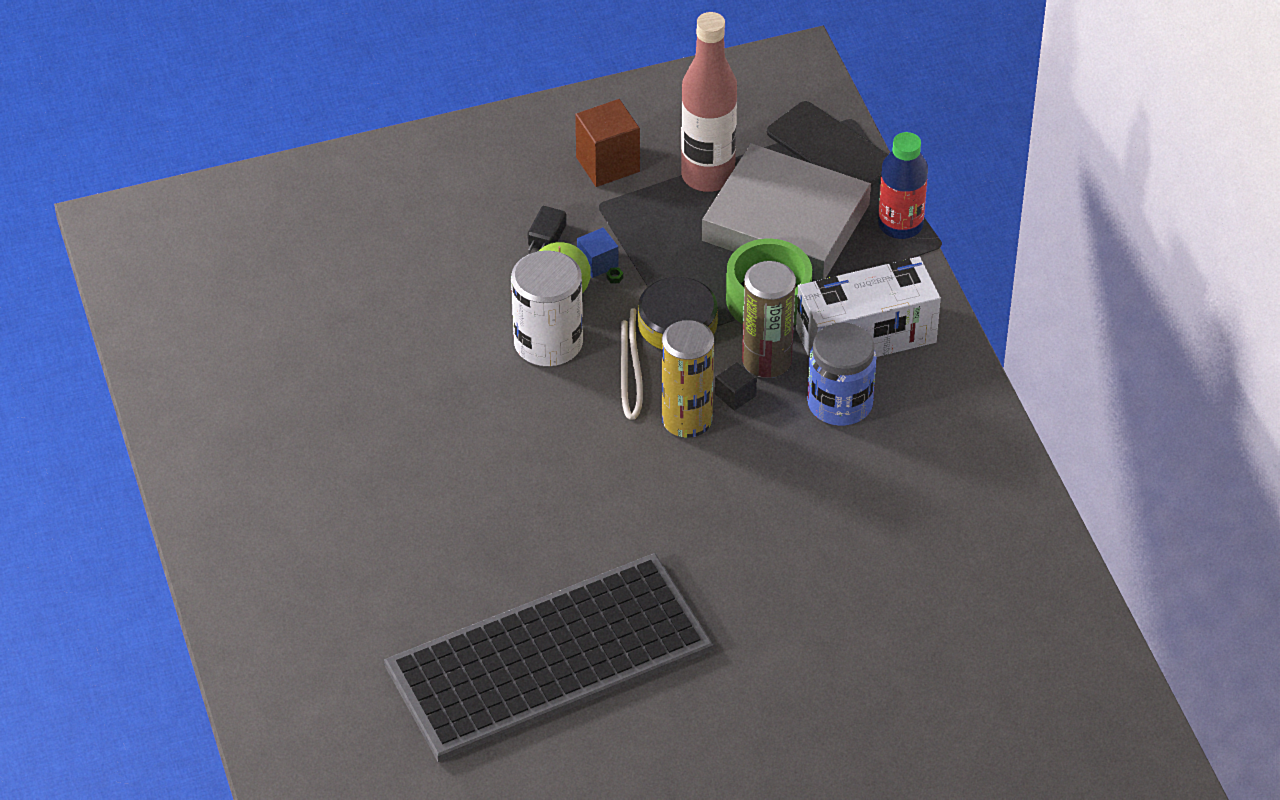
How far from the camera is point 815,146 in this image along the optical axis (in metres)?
3.960

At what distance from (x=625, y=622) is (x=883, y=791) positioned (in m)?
0.315

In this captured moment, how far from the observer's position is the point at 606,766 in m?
3.430

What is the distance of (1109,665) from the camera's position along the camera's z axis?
11.505 ft

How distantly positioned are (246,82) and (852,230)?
1.650 metres

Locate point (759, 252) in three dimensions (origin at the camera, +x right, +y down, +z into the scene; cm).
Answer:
(12.9, -16.0, 381.8)

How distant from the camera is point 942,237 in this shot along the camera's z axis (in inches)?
199.73

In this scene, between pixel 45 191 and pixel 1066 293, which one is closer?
pixel 1066 293

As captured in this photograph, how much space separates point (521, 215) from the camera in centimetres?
390.7

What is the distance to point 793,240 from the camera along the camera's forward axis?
3830mm

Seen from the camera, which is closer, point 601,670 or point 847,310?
point 601,670

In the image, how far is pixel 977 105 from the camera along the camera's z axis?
5247 mm

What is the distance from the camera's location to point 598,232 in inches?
151.36

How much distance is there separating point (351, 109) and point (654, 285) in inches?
61.15

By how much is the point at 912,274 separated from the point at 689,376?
29.4 centimetres

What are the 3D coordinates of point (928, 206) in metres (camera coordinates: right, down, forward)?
(0.418, -0.281, 5.113)

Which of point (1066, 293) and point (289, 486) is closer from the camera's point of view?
point (289, 486)
